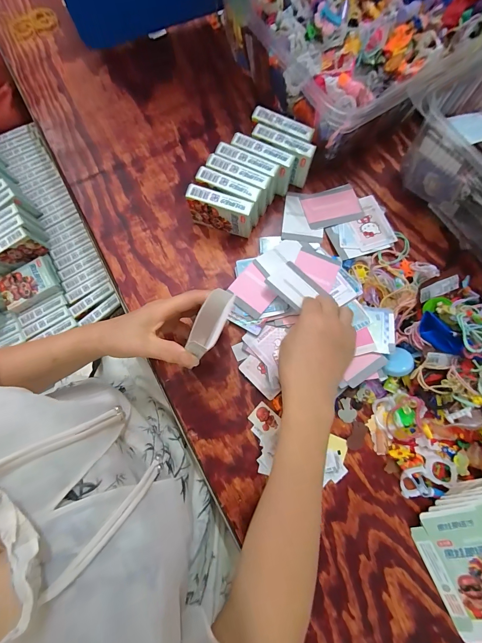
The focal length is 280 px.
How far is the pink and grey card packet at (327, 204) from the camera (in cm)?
44.6
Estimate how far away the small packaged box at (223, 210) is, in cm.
41.1
